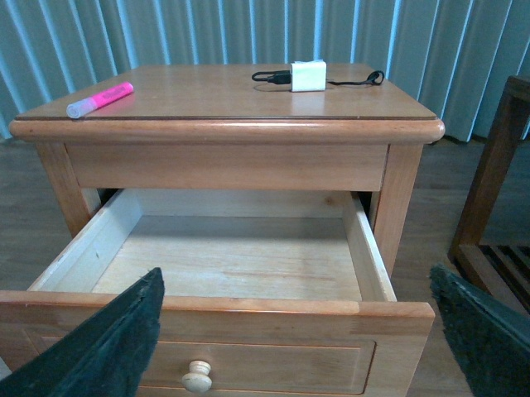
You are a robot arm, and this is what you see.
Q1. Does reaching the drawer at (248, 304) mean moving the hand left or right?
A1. left

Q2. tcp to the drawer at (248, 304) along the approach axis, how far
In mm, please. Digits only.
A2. 102

